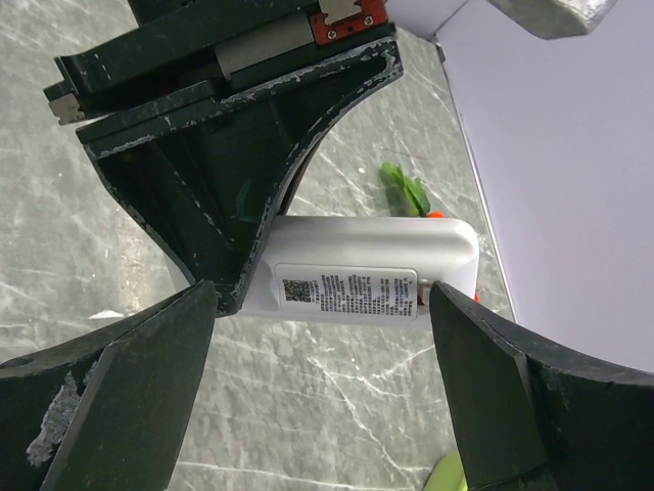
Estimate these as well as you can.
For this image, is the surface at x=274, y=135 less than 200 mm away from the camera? yes
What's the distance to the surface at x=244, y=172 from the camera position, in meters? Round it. approx. 0.13 m
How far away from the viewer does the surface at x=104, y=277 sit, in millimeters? approx. 337 mm
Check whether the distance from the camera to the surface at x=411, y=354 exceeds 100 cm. no
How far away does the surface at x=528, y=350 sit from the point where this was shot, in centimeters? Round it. approx. 8 cm
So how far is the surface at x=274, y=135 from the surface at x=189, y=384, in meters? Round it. approx. 0.08 m
